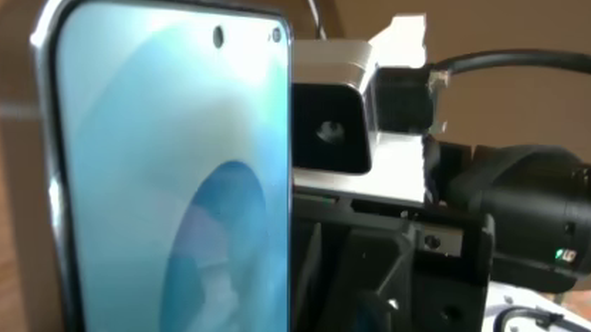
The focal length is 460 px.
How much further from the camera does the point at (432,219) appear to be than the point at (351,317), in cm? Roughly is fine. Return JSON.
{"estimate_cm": 4}
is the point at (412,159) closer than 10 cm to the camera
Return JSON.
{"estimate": false}
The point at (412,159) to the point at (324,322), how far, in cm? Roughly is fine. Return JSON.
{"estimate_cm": 7}
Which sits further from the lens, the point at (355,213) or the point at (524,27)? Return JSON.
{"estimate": "point at (524,27)"}
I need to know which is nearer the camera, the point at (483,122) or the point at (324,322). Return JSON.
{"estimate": "point at (324,322)"}
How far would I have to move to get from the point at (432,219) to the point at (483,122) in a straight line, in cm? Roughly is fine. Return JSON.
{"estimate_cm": 78}
